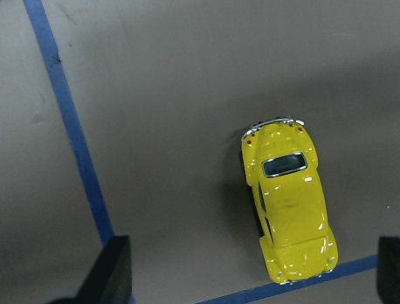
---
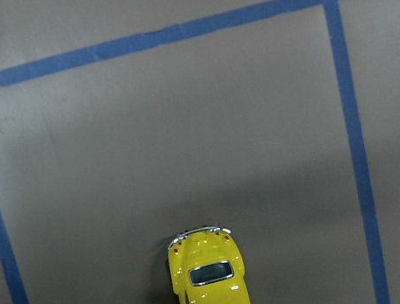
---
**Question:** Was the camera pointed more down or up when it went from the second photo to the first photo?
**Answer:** Down

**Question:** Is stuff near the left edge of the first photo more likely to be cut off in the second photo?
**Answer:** Yes

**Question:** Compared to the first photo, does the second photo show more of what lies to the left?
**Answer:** No

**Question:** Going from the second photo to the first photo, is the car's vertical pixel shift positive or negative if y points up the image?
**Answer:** Positive

